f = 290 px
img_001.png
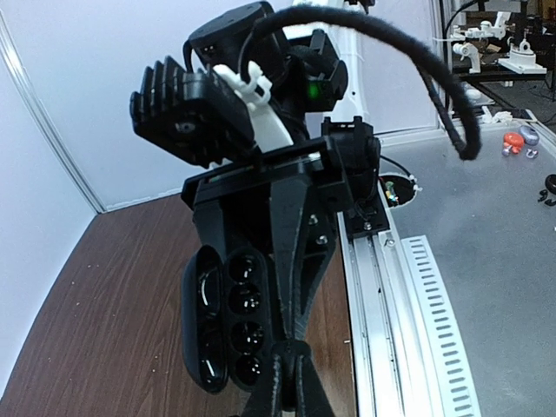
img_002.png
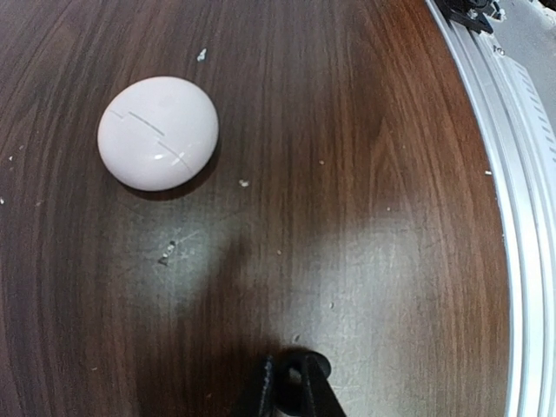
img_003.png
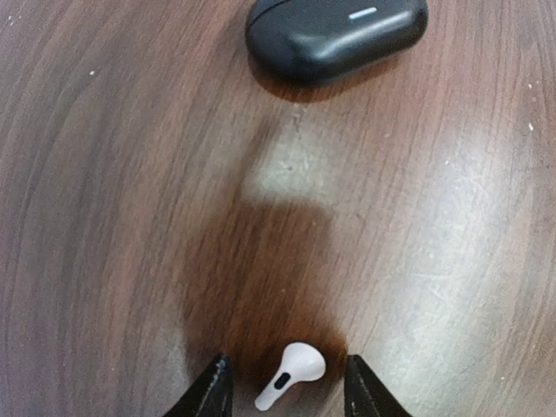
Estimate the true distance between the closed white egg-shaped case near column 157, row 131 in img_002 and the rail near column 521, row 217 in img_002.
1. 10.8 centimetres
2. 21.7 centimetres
2. 21.7 centimetres

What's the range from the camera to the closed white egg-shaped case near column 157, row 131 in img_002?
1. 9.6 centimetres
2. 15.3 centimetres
1. 9.6 centimetres

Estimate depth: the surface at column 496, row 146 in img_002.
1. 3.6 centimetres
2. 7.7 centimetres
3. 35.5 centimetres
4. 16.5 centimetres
4. 16.5 centimetres

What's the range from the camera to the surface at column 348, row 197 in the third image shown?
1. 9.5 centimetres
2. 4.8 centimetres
1. 9.5 centimetres

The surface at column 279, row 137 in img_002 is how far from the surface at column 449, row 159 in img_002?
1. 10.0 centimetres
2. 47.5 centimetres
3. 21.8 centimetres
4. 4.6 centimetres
1. 10.0 centimetres

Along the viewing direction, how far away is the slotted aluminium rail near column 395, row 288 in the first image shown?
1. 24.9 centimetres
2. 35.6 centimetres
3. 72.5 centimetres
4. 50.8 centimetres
2. 35.6 centimetres

